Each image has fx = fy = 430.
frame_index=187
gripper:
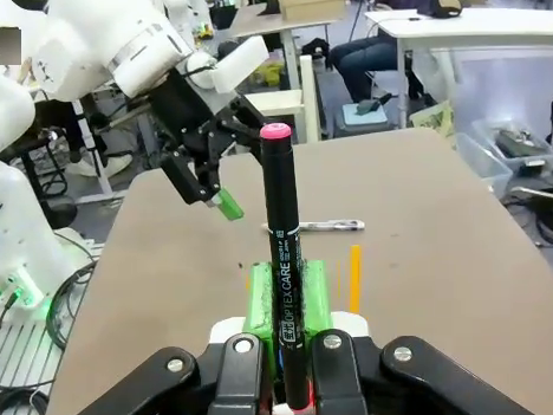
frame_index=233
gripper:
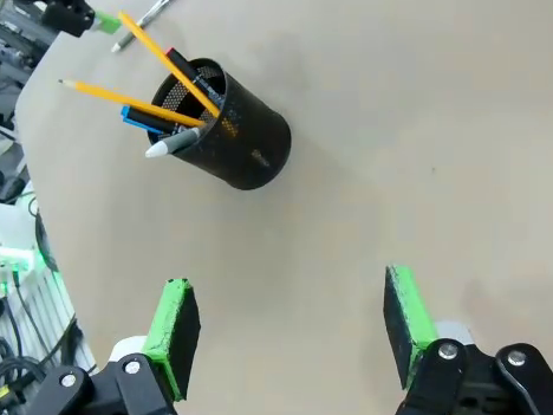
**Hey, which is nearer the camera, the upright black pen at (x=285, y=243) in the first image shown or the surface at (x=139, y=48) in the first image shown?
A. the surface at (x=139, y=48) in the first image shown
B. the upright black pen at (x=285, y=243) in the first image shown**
B

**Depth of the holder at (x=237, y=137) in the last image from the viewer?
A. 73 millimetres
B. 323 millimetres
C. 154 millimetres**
B

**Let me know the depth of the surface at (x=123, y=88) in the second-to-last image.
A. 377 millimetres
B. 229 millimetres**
A

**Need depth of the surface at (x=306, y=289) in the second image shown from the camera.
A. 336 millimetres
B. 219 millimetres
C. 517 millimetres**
A

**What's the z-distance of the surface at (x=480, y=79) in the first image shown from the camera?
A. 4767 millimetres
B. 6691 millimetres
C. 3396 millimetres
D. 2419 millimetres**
C

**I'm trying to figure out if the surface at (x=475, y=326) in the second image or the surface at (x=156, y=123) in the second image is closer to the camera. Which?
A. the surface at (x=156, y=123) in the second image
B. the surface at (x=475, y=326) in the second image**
B

